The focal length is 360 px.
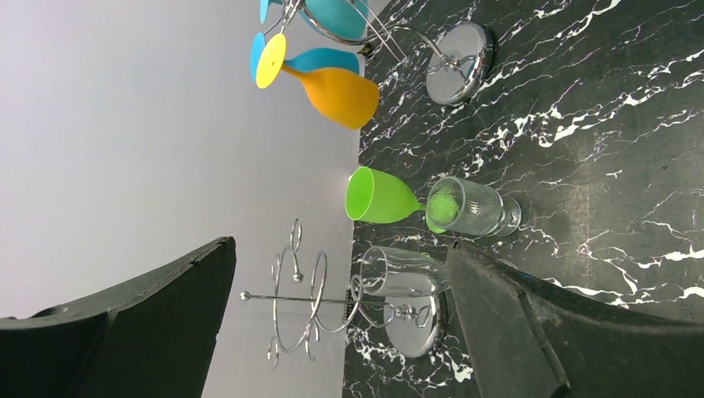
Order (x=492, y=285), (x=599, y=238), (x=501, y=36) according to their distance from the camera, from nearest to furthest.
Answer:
(x=492, y=285)
(x=599, y=238)
(x=501, y=36)

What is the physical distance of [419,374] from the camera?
1.944 ft

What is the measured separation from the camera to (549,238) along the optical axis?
442 mm

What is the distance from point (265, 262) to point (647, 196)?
0.64 meters

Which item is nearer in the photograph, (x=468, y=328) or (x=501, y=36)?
(x=468, y=328)

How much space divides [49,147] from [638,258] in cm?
86.6

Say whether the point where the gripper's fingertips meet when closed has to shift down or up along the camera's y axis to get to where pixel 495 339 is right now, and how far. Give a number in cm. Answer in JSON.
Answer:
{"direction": "down", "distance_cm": 2.2}

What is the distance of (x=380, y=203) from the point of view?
0.52m

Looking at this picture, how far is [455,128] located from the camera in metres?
0.62

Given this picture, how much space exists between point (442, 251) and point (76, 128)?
2.251ft

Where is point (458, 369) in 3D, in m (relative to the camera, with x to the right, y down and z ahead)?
(0.167, 0.246, 0.524)

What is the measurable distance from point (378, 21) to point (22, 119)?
80.8cm

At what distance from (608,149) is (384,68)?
595 millimetres

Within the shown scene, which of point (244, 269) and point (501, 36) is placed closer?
point (501, 36)

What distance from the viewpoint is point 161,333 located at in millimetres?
90

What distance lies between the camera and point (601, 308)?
0.257 ft

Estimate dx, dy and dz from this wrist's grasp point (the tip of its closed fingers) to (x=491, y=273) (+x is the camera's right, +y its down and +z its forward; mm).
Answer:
(46, 3, -43)

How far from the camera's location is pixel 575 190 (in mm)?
424

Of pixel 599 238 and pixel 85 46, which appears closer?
pixel 599 238

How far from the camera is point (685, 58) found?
0.35 meters

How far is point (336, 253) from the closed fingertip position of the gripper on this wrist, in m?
0.71

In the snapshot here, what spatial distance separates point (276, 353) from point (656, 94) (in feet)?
2.38

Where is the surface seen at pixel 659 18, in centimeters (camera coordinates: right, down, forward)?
(33.6, -19.6, 37.9)

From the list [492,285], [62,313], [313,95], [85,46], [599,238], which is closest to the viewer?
[62,313]

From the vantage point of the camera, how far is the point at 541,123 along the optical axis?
48.0 cm

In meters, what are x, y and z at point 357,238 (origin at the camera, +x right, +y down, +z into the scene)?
(0.028, 0.085, 0.853)

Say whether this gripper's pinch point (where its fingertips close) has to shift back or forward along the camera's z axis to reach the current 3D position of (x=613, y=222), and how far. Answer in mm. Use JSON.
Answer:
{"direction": "forward", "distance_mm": 233}
